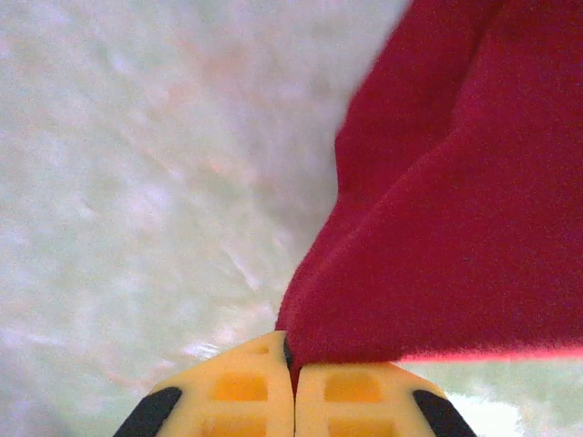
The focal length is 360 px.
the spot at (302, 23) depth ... 22.4cm
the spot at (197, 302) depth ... 22.2cm
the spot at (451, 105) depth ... 21.1cm
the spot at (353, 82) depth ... 22.2cm
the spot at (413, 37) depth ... 21.8cm
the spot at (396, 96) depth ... 21.5cm
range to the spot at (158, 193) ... 22.5cm
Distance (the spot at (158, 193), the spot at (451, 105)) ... 18.6cm
